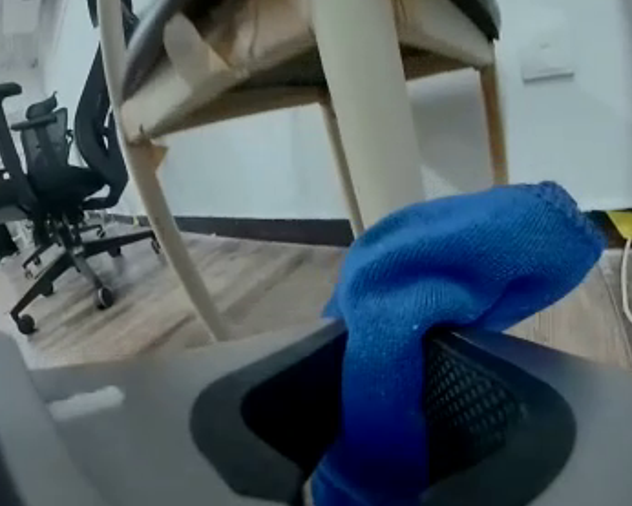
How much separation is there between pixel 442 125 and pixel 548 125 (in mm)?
191

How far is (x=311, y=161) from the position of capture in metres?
0.668

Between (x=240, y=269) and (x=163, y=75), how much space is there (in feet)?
2.262

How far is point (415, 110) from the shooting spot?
44.2cm

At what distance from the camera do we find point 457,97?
0.383m

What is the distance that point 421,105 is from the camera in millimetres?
431

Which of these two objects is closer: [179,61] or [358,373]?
[358,373]

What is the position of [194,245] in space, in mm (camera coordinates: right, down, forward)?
(-499, -18, 1153)

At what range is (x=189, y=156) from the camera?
3.400 feet

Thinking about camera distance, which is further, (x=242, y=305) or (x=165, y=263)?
(x=165, y=263)

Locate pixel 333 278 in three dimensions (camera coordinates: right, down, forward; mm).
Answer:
(37, 57, 628)

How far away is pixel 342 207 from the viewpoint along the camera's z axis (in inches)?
26.80

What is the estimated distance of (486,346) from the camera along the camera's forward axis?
7.2 cm

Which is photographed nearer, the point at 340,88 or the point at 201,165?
the point at 340,88

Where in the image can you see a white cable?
(627,296)

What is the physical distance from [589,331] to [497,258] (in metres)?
0.368

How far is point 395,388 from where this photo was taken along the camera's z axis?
0.294ft
